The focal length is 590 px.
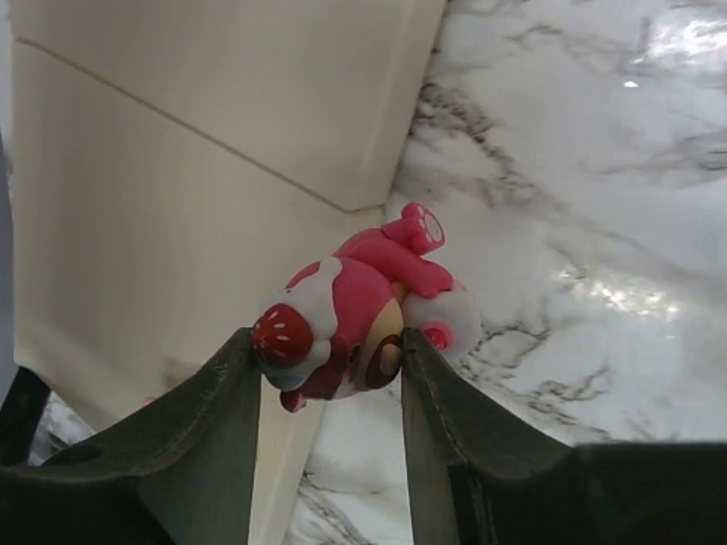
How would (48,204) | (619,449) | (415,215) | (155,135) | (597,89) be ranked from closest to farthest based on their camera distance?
(619,449) → (415,215) → (597,89) → (155,135) → (48,204)

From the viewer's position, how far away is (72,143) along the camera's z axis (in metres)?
0.316

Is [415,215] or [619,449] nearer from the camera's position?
[619,449]

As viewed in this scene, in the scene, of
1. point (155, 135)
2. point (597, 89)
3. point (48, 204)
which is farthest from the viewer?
point (48, 204)

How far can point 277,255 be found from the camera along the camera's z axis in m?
0.253

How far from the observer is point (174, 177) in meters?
0.278

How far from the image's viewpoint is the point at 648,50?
0.590 ft

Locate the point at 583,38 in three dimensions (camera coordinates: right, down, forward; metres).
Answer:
(0.071, -0.076, 0.189)

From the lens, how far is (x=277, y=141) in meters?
0.236

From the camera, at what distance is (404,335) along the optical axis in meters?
0.136

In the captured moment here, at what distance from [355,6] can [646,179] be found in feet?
0.371

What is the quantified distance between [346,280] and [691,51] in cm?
12.8

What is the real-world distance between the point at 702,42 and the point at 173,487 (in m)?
0.184

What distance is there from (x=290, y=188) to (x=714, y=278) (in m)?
0.154

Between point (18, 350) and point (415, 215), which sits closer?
point (415, 215)

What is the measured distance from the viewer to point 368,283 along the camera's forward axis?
0.453ft

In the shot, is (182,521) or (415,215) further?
(415,215)

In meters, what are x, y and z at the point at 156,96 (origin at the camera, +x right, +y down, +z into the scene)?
(-0.095, -0.081, 0.269)

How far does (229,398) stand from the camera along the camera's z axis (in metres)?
0.100

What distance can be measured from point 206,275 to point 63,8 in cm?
15.4

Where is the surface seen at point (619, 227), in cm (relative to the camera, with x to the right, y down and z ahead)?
(8.6, -1.5, 19.8)

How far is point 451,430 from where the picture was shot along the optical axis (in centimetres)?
8.3

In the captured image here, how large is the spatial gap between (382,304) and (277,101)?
12.5 centimetres
